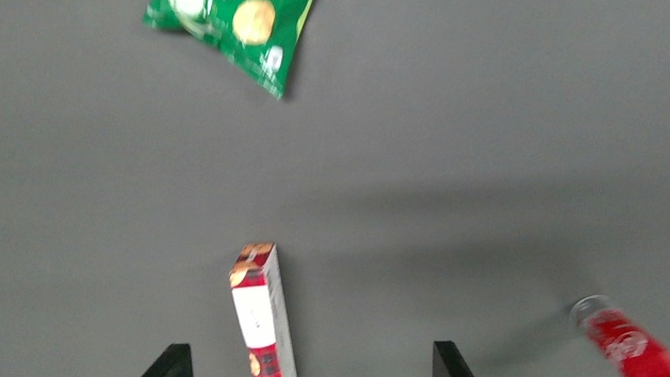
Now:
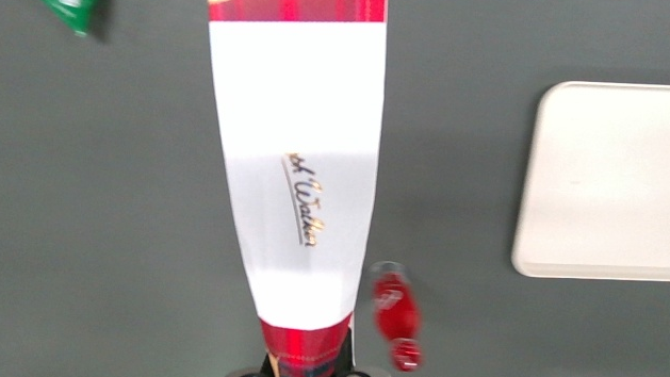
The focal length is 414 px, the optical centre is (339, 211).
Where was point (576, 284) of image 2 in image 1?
out of view
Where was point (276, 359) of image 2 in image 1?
on the gripper
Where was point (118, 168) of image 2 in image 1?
[304, 223]
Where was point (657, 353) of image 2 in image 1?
out of view
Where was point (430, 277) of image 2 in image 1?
[645, 309]
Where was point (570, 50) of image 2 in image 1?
out of view
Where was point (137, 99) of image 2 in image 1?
[325, 150]
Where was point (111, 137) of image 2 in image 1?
[297, 192]
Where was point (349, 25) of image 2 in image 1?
out of view
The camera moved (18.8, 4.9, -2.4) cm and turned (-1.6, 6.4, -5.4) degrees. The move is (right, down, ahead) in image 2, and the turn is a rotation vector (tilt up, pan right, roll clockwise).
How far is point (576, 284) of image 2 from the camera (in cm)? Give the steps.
Match in image 1: out of view, so can't triangulate
Depth by eye ≈ 60.0 cm
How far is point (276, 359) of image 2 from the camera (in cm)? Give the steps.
Match in image 1: it moves with the camera, so can't triangulate
Depth by eye ≈ 11.2 cm
